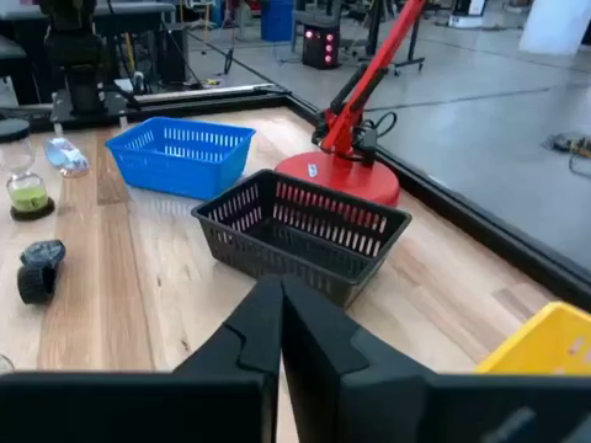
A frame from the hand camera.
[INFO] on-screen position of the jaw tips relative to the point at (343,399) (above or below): above
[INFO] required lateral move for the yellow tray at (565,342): right
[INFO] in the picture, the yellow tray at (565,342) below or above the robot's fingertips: below
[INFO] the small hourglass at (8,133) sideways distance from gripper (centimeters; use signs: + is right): -23.8
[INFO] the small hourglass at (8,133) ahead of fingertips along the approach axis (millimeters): 295
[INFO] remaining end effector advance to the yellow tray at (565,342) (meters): 0.104
